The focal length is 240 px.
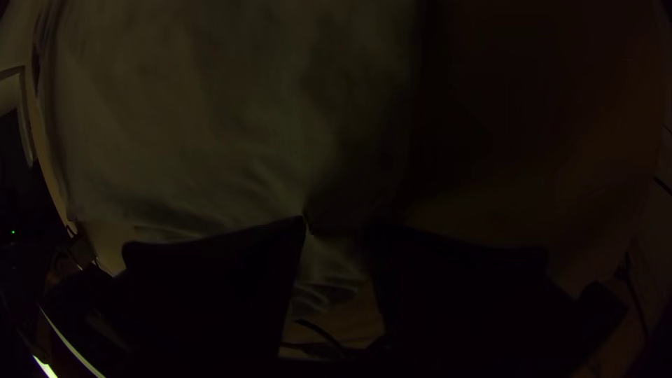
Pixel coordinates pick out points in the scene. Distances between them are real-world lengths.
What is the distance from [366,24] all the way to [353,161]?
56 millimetres

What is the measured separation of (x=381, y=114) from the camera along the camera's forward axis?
3.86 inches

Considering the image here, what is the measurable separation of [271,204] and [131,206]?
157mm

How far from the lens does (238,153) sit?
0.12 meters

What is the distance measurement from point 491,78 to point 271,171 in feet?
0.36

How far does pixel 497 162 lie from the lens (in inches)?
3.83

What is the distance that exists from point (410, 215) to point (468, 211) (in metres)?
0.03

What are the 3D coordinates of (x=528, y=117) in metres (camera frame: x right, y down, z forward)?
(0.092, -0.020, 0.086)

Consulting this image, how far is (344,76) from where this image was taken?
0.308ft

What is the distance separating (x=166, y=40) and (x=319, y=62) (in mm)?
90

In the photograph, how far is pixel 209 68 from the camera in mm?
101

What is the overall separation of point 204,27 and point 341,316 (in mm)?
216

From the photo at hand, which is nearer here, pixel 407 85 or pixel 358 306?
pixel 407 85

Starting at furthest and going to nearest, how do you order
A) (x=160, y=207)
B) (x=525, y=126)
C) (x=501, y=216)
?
(x=160, y=207)
(x=501, y=216)
(x=525, y=126)

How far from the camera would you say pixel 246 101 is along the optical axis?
0.346ft

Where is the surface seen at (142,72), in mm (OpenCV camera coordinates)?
(-119, -54, 106)

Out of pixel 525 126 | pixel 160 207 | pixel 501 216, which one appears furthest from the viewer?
pixel 160 207

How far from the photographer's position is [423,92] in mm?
92

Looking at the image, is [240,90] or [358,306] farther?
[358,306]

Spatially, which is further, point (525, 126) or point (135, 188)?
point (135, 188)

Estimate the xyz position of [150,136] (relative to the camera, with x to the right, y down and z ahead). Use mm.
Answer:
(-123, -15, 125)

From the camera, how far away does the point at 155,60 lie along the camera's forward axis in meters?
0.10

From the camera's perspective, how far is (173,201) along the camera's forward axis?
14.3 centimetres
